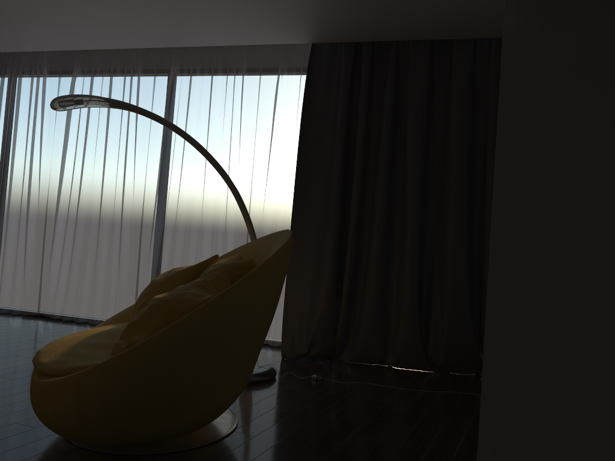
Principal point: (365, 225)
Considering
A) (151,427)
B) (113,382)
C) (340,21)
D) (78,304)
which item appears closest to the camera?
(113,382)

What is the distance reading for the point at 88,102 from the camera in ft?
10.9

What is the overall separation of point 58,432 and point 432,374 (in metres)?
2.64

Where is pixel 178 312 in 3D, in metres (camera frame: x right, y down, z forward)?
(-0.74, 0.34, 2.08)

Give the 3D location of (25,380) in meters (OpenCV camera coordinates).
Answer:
(-2.03, 0.93, 3.15)

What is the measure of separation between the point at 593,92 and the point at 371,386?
317cm

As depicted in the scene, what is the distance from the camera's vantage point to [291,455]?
7.66 feet

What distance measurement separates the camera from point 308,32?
394cm

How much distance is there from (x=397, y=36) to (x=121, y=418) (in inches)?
122

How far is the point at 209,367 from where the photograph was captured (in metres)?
2.06

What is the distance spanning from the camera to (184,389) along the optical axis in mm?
2018

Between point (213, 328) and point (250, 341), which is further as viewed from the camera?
point (250, 341)

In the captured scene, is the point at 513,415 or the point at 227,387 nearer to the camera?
the point at 513,415

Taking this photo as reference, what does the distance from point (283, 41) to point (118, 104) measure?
1387mm

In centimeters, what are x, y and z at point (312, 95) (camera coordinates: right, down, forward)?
(-43, -106, 430)

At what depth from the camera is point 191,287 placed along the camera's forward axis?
2249 millimetres

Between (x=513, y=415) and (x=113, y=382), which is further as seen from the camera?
(x=113, y=382)

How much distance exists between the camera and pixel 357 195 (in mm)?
4130

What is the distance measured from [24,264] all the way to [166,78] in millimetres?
2344

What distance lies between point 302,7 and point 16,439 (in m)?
2.90

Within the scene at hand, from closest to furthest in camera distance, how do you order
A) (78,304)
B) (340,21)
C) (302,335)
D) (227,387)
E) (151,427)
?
(151,427), (227,387), (340,21), (302,335), (78,304)

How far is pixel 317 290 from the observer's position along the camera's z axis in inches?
163

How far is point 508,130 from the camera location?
0.68 metres
